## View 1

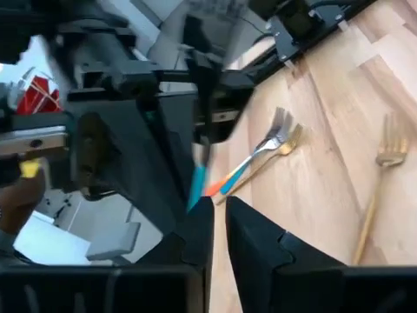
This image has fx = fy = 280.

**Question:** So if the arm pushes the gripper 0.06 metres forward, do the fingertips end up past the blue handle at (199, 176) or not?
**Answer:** Yes

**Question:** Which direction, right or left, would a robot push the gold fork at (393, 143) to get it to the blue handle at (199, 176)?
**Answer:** Left

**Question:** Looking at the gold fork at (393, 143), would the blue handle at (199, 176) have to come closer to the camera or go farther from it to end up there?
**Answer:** Farther

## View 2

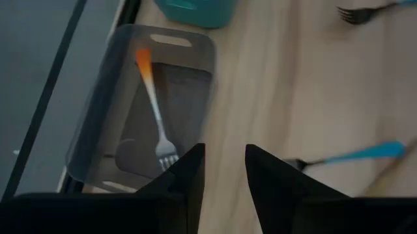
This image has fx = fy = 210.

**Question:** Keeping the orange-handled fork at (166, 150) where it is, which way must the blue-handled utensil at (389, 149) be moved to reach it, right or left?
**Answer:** Left

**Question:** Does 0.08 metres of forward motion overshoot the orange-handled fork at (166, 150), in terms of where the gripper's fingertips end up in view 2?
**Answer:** No

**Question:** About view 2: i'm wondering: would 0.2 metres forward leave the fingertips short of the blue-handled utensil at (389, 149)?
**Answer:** No

